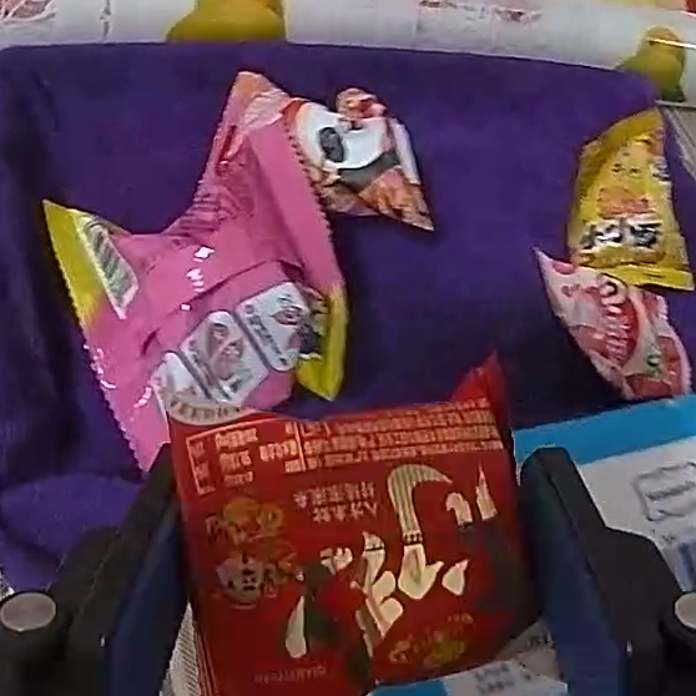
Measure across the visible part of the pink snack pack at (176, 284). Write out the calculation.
Actual size: about 9.0 cm
Opposite edges: (78, 321), (327, 228)
Size in the image = sqrt((327 - 78)^2 + (321 - 228)^2) = 266 px
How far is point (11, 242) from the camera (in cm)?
24.4
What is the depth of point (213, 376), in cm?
22.6
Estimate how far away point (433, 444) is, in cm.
10.7
